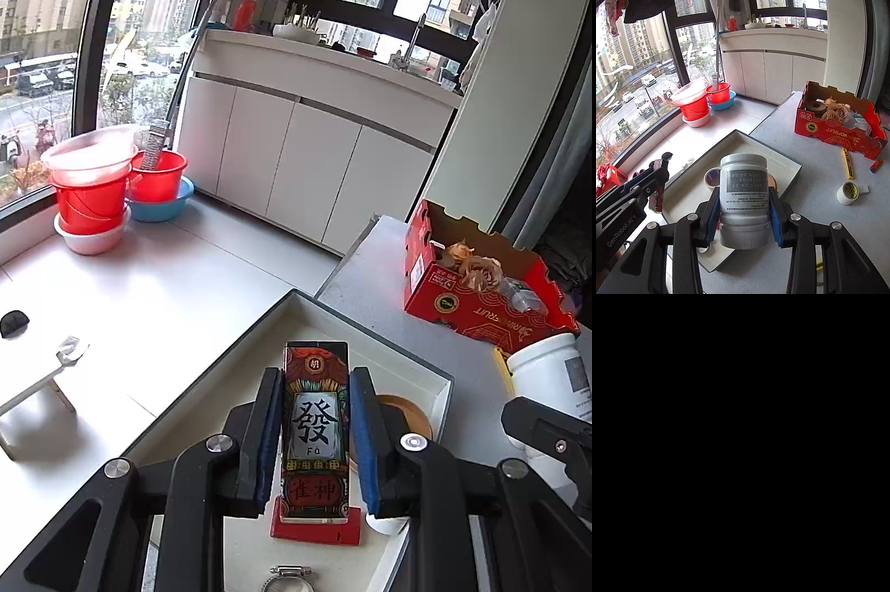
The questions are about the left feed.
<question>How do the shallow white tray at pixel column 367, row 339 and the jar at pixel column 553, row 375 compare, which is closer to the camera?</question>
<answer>The jar</answer>
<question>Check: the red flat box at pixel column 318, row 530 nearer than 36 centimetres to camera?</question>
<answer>Yep</answer>
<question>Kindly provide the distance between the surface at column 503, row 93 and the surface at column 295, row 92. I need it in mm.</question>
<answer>Approximately 767 millimetres</answer>
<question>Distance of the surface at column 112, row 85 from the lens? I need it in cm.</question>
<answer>Approximately 110.9 centimetres</answer>
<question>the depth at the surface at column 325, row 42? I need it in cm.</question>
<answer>Approximately 145.2 centimetres</answer>
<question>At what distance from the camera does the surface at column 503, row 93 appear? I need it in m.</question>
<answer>Approximately 0.745 metres</answer>
